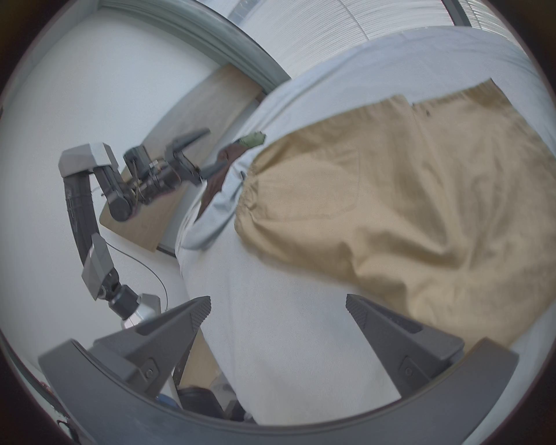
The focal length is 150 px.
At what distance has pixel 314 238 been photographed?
13.1cm

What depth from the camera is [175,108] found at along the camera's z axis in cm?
70.1

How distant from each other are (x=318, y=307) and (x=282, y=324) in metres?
0.048

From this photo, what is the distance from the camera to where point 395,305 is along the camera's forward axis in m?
0.082

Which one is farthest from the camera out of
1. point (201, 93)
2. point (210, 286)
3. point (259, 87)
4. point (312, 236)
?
point (259, 87)

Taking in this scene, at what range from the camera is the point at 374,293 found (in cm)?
10.1

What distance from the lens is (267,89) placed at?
1030 mm

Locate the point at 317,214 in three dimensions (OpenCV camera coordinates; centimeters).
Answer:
(4.2, -0.9, 15.4)

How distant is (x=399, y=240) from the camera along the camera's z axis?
0.094m

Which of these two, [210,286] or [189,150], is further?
[189,150]

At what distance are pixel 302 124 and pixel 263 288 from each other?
37.8cm

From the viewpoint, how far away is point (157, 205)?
0.716 metres

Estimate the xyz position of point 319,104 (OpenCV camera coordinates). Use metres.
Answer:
(0.112, -0.313, 0.327)

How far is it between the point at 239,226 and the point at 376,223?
19.2cm

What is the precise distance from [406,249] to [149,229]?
1025mm

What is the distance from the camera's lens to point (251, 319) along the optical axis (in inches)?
7.07

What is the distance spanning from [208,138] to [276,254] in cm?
101.2

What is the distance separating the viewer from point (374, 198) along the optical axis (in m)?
0.140

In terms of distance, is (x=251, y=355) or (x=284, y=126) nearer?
(x=251, y=355)

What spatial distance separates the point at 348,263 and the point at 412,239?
55 millimetres

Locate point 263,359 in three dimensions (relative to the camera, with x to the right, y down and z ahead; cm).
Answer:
(-1.6, 16.0, 13.8)

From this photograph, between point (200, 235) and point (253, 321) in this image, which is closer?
point (253, 321)

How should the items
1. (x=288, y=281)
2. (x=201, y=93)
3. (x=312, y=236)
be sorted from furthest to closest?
(x=201, y=93), (x=288, y=281), (x=312, y=236)
